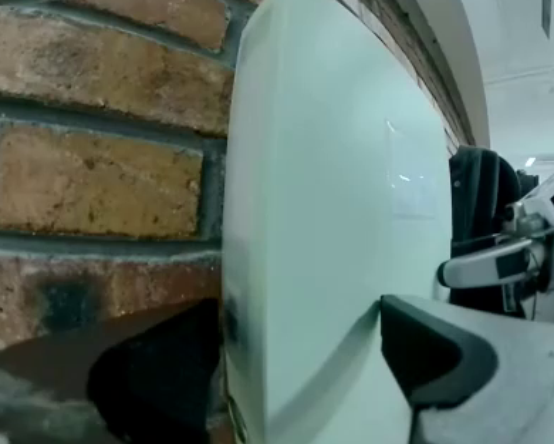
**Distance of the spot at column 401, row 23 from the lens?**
Roughly 302 mm

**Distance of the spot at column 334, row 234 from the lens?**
Roughly 74 mm

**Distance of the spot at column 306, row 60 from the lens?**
Roughly 63 mm

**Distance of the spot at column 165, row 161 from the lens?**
Roughly 101 mm

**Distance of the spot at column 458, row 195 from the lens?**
Roughly 332 mm

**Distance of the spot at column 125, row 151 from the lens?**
Roughly 88 mm

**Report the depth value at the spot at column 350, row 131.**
Roughly 76 mm

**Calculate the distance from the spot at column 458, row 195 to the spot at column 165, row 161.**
Roughly 471 mm

